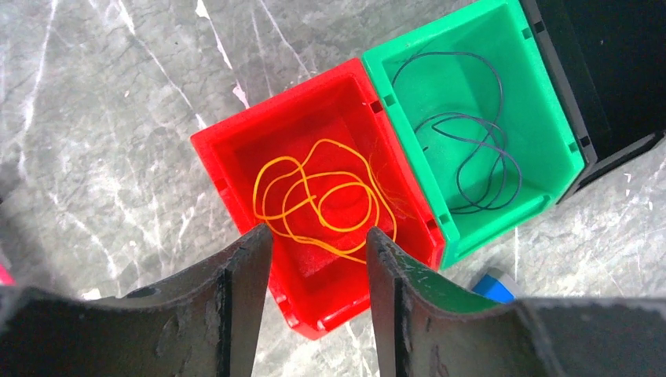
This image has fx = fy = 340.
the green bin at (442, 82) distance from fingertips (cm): 22.2
